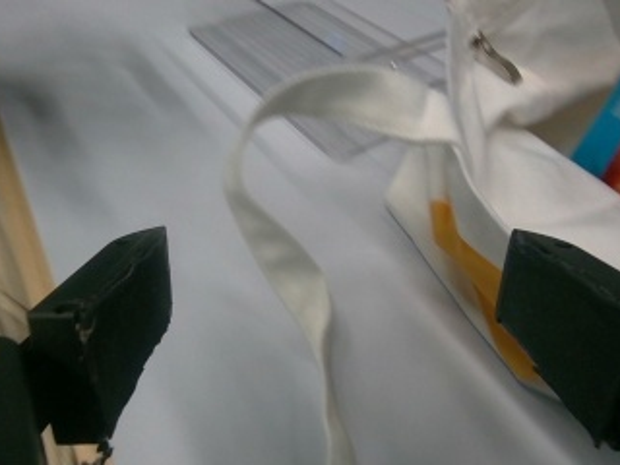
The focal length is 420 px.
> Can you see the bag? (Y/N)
Y
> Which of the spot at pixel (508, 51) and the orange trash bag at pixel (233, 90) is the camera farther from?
No orange trash bag in view
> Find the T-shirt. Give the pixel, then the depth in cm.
Not visible
